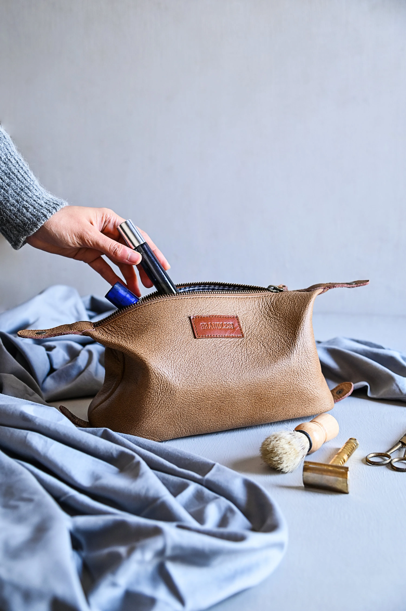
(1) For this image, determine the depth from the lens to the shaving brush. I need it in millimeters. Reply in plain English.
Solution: About 617 millimetres.
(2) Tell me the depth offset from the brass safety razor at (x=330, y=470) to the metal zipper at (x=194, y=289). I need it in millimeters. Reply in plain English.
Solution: 152 millimetres behind.
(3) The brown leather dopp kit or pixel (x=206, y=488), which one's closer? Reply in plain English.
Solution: Going with pixel (x=206, y=488).
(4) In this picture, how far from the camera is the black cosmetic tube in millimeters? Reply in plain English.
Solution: I'd estimate 732 millimetres.
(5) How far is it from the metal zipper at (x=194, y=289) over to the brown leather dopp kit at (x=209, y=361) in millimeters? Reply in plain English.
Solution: Just about 97 millimetres.
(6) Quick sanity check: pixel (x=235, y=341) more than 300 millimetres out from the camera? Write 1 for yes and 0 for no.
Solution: 1
